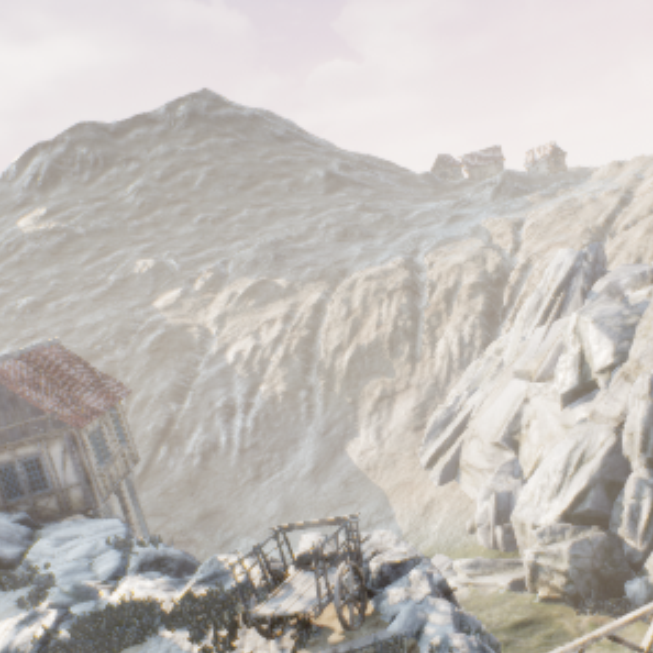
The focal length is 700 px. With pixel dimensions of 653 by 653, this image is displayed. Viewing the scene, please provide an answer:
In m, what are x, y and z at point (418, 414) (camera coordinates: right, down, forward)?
(6.64, 6.22, 48.64)

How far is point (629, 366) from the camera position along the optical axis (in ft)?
104

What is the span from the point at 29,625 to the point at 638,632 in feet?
59.9

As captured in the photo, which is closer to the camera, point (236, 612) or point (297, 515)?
point (236, 612)

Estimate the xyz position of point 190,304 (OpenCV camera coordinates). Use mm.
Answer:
(-14000, -2187, 76918)

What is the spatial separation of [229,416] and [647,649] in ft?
159

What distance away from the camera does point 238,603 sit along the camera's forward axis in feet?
48.0

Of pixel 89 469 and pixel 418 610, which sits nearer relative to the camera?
pixel 418 610

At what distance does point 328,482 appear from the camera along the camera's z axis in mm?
46015

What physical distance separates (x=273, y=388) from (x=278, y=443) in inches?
244

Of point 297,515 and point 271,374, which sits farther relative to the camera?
point 271,374

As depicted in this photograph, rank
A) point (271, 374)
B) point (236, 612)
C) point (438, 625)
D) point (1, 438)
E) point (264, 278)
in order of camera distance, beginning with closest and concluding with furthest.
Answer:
point (438, 625) → point (236, 612) → point (1, 438) → point (271, 374) → point (264, 278)

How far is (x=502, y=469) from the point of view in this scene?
1425 inches

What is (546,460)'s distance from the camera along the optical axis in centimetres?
3218

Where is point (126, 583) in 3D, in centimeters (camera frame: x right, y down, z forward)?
(-458, 605, 1693)

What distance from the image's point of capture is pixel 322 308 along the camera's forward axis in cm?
6750

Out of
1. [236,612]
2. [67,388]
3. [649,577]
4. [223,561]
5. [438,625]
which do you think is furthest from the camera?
[67,388]

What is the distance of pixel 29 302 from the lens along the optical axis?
275 feet

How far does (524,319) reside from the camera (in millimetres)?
44227

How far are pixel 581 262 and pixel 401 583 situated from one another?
1259 inches

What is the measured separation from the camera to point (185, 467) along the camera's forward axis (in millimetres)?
51279

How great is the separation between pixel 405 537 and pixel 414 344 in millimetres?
21281

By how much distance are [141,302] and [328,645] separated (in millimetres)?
71815
